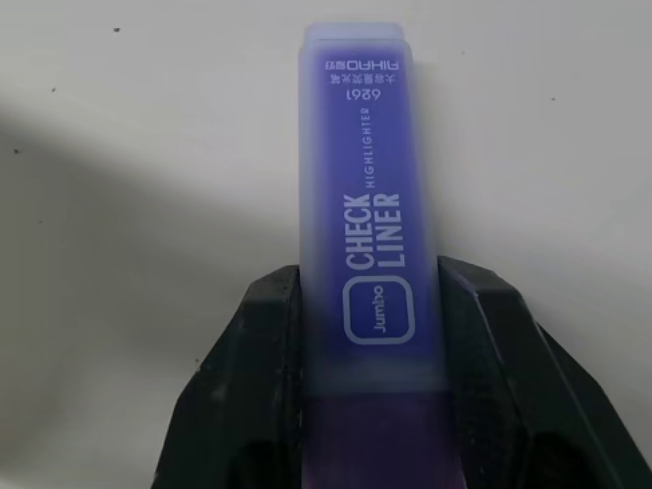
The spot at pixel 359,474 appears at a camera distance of 81 millimeters.
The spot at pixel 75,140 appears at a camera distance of 124 millimeters.
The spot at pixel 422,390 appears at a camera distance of 84 millimeters.
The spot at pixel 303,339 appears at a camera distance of 87 millimeters.
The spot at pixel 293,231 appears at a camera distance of 118 millimeters.
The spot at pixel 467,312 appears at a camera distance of 79 millimeters.
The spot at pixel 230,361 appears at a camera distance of 69 millimeters.
